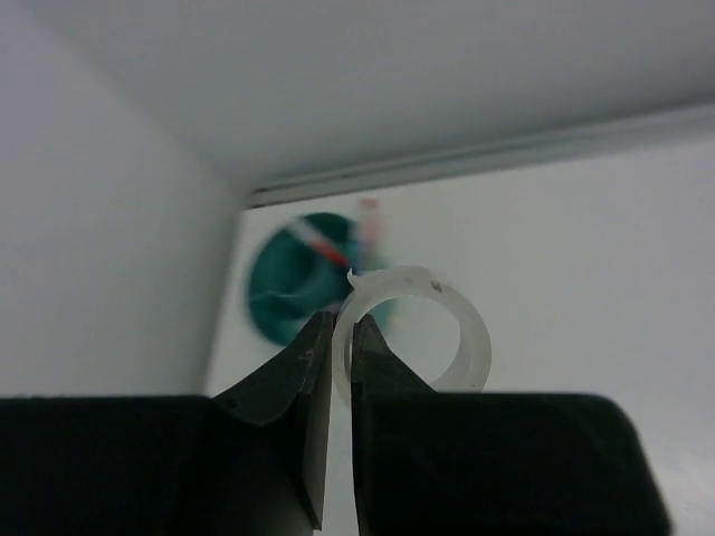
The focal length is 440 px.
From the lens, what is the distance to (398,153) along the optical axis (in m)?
0.584

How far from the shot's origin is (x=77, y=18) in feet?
1.491

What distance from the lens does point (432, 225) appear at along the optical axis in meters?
0.496

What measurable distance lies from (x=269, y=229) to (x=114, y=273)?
8.21 inches

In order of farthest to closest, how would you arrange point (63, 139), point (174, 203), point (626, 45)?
1. point (174, 203)
2. point (63, 139)
3. point (626, 45)

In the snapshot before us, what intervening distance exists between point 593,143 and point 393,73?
0.231 meters

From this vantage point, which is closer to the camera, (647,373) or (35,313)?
(647,373)

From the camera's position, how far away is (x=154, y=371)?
0.604 m

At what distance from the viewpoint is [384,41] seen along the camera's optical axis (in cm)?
45.7

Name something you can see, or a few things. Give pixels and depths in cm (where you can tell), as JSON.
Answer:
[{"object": "round teal desk pot", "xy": [279, 296], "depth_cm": 42.0}, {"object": "white tape ring", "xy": [472, 341]}]

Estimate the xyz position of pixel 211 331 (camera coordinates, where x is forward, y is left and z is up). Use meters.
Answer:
(0.589, 0.201, -0.077)

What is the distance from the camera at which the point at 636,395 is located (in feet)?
1.178

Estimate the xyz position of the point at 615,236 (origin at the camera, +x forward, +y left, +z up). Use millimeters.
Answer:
(415, -244, 36)

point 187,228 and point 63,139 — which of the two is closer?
point 63,139

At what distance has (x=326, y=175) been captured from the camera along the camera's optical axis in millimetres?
614

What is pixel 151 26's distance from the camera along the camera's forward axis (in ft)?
1.500

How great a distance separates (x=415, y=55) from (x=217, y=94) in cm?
24.7

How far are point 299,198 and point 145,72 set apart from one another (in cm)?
23.7
